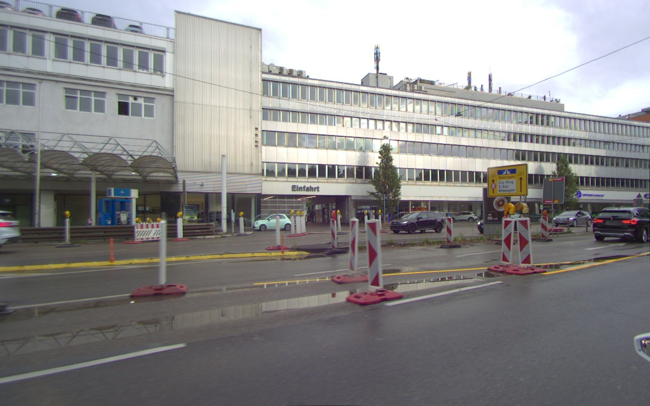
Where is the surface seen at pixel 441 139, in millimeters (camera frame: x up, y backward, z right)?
(8761, -46251, 15799)

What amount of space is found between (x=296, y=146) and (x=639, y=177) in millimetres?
64680

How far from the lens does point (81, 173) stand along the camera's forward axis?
2532cm

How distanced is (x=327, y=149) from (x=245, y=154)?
11735 mm

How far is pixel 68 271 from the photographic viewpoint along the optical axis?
841 cm

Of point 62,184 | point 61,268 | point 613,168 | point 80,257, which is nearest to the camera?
point 61,268

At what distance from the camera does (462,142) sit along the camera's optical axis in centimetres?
4759

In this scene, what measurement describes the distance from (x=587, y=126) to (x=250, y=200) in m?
62.5

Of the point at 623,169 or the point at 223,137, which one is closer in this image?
the point at 223,137

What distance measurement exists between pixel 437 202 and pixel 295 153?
24.4 meters

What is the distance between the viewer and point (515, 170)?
16351 millimetres

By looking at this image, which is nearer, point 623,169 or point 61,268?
point 61,268

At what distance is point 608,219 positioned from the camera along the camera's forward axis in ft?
51.2

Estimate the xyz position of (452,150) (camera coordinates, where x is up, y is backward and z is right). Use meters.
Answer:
(7.93, -50.24, 18.85)

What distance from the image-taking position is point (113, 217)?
74.4 ft

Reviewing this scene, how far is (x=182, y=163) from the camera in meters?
29.9

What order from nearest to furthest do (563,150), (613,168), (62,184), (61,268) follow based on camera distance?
(61,268), (62,184), (563,150), (613,168)

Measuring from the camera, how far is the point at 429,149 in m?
47.3

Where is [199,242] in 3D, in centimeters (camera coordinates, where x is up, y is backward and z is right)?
(-162, -1524, -585)

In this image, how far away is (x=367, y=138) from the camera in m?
43.9

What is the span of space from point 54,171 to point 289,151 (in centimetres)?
2208

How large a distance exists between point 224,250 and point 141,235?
8.43m
